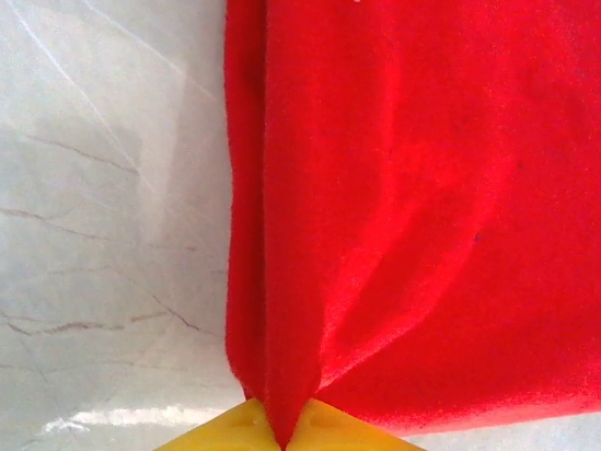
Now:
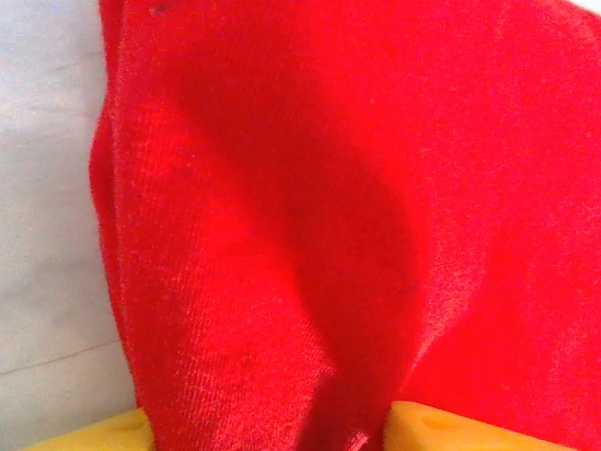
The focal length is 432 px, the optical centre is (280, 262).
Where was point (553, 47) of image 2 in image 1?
out of view
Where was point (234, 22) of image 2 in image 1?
out of view
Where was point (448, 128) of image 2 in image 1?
out of view
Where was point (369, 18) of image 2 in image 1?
out of view
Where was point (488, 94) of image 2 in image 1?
out of view
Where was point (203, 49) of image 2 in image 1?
out of view
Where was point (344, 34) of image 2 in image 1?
out of view
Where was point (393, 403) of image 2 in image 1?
on the gripper
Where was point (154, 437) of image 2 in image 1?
on the gripper
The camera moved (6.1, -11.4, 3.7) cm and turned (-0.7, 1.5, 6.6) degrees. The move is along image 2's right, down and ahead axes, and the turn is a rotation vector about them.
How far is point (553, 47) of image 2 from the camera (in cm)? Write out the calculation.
In image 1: out of view, so can't triangulate
Depth by eye ≈ 12.8 cm
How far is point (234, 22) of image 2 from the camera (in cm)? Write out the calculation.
In image 1: out of view, so can't triangulate
Depth by eye ≈ 8.0 cm
